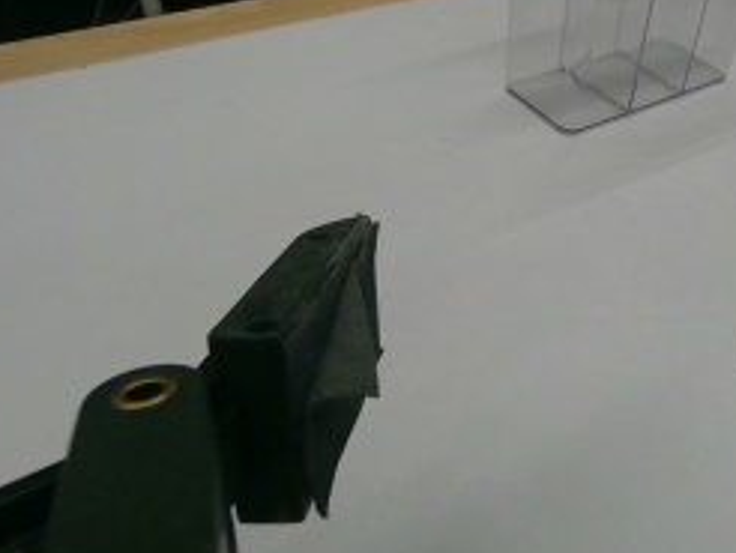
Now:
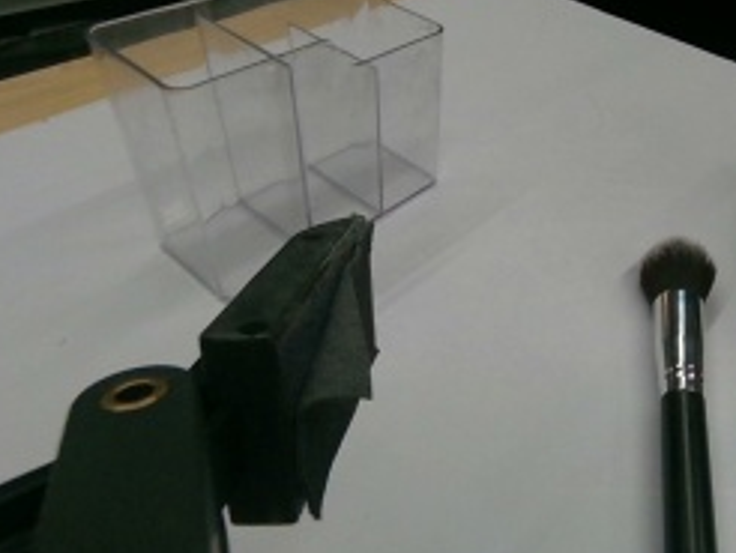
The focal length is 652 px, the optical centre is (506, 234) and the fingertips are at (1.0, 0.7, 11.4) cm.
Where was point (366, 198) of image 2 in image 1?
[670, 80]
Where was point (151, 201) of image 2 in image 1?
[508, 57]
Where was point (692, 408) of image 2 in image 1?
out of view
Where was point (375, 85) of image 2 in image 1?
out of view
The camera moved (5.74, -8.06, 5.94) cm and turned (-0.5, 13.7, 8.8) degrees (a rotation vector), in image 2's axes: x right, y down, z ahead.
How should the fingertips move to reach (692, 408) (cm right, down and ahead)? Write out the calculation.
In image 1: out of view, so can't triangulate
Depth by eye ≈ 23.5 cm
Right of the camera = (x − centre x) × depth / focal length = (692 − 506) × 23.5 / 652 = 6.7 cm
Down from the camera = (y − centre y) × depth / focal length = (408 − 234) × 23.5 / 652 = 6.3 cm
From the fingertips = (right, down, depth) − fingertips = (6.7, 6.3, 23.5) − (1.0, 0.7, 11.4) = (5.7, 5.6, 12.1) cm
Between the fingers? no
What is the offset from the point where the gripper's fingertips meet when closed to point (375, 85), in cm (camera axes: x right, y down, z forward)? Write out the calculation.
In image 1: out of view, so can't triangulate
Depth by eye ≈ 27.0 cm
Right of the camera = (x − centre x) × depth / focal length = (375 − 506) × 27.0 / 652 = -5.4 cm
Down from the camera = (y − centre y) × depth / focal length = (85 − 234) × 27.0 / 652 = -6.2 cm
From the fingertips = (right, down, depth) − fingertips = (-5.4, -6.2, 27.0) − (1.0, 0.7, 11.4) = (-6.4, -6.9, 15.6) cm
Between the fingers? no
